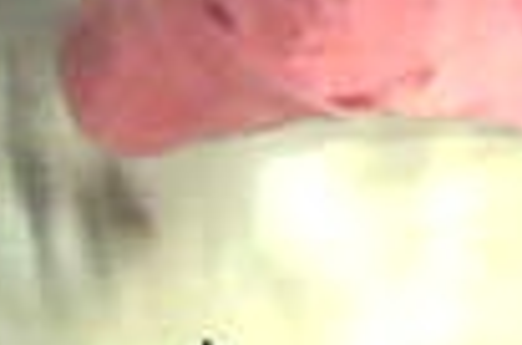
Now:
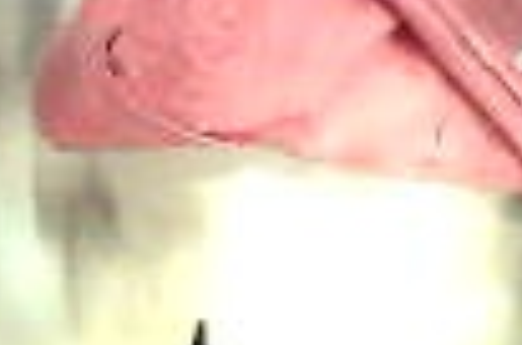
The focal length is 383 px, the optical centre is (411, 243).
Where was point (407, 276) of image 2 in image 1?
[422, 269]
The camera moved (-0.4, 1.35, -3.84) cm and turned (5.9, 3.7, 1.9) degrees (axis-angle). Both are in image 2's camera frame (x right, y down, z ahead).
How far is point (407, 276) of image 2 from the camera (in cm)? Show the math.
In image 1: (422, 269)
Lens distortion: small
With the camera's turn undone = (422, 269) rotated by (-5.9, -3.7, -1.9) degrees = (399, 309)
Disparity in y = 309 − 276 = 33 px
Pixels from centre = 309 − 243 = 66 px
Depth = (focal length × move down − pixels from centre × move ahead) / disparity = (383 × 1.35 − 66 × (-3.84)) / 33 = (517.05 − (-253.44)) / 33 = 770.49 / 33 = 23.3 cm
